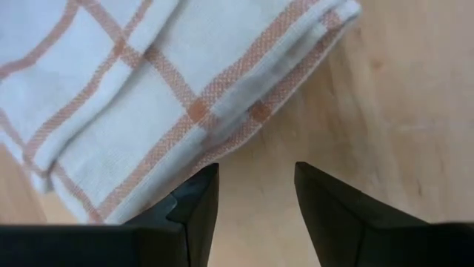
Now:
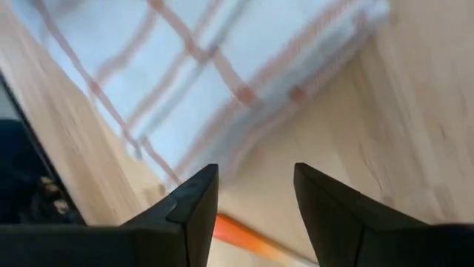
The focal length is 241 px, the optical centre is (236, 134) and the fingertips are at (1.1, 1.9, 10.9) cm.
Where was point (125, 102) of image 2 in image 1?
[27, 117]
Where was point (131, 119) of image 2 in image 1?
[34, 138]
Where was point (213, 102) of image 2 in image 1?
[156, 120]
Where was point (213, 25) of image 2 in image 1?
[151, 21]
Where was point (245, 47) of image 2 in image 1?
[194, 52]
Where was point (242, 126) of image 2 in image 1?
[194, 150]
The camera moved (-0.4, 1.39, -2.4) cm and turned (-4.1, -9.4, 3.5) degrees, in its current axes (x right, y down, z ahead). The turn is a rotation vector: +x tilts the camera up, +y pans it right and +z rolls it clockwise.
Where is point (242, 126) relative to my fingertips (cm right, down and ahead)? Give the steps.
Same point in image 1: (194, 150)
Lens distortion: small
Without the rotation = (194, 150) rotated by (4.1, 9.4, -3.5) degrees = (235, 134)
Shift in y = 134 − 126 = 8 px, too small to triangulate
Estimated depth ≈ 15.8 cm
Right of the camera = (x − centre x) × depth / focal length = (242 − 236) × 15.8 / 241 = 0.4 cm
Down from the camera = (y − centre y) × depth / focal length = (126 − 134) × 15.8 / 241 = -0.5 cm
From the fingertips = (right, down, depth) − fingertips = (0.4, -0.5, 15.8) − (1.1, 1.9, 10.9) = (-0.7, -2.4, 4.9) cm
If I closed now, would that point be between the fingertips? no
